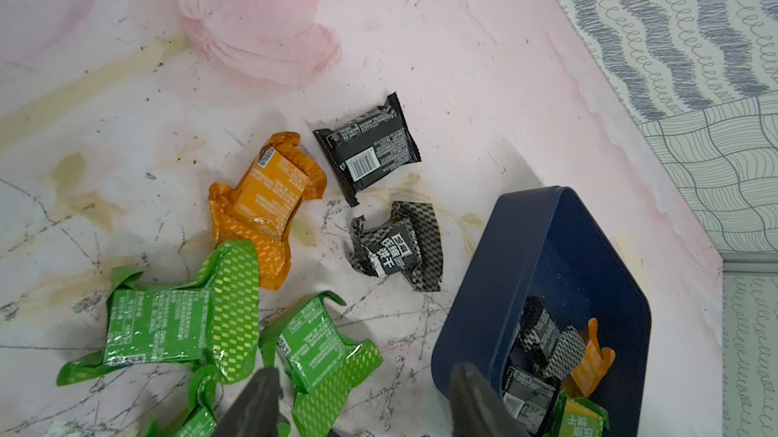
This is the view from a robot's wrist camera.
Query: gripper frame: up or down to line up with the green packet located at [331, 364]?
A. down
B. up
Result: A. down
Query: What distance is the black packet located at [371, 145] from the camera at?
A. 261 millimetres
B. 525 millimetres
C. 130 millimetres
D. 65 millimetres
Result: A. 261 millimetres
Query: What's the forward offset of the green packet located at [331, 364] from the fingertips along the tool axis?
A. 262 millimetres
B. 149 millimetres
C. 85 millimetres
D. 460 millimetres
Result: C. 85 millimetres
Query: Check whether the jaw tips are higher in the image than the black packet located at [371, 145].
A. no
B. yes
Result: A. no
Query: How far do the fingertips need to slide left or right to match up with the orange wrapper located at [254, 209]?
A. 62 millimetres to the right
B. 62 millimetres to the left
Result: B. 62 millimetres to the left
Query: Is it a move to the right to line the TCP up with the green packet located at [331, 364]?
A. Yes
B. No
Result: B. No
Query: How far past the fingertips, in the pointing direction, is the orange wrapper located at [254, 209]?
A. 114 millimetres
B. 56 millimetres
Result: A. 114 millimetres
